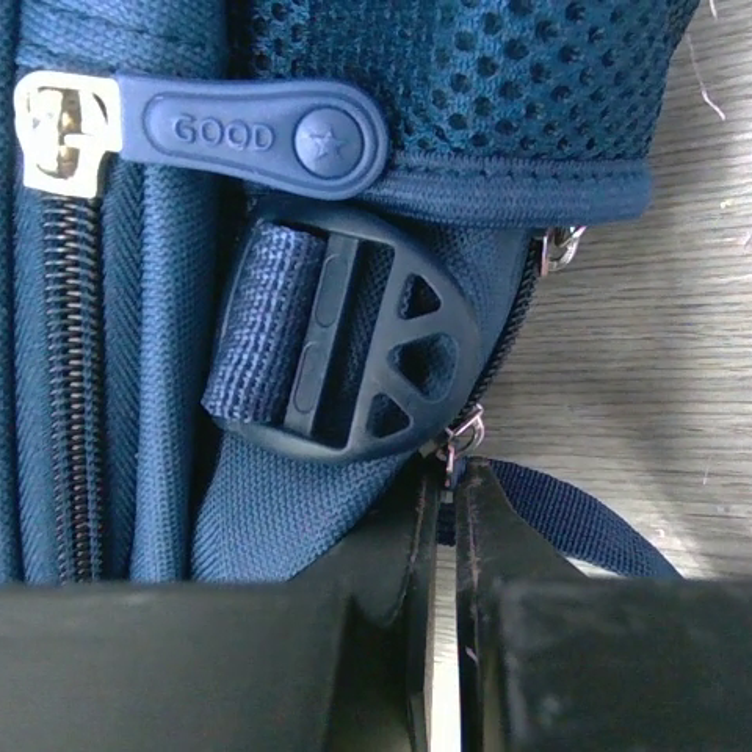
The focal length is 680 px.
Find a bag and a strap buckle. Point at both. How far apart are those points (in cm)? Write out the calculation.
Bag: pixel (141, 356), depth ≈ 9.7 cm
Strap buckle: pixel (381, 434), depth ≈ 10.0 cm
Difference across the image ≈ 3.6 cm
Depth difference = 10.0 − 9.7 = 0.3 cm
Distance = √(difference across the image² + depth difference²) = √(3.6² + 0.3²) = 3.6 cm
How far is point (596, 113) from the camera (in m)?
0.091
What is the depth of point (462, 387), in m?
0.101
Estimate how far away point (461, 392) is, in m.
0.101
